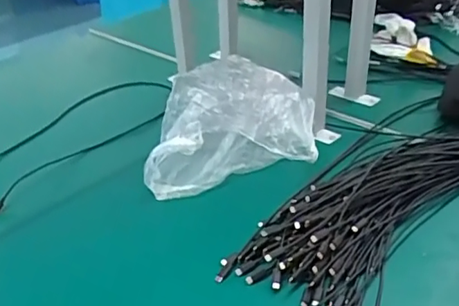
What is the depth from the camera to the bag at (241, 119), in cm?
88.4
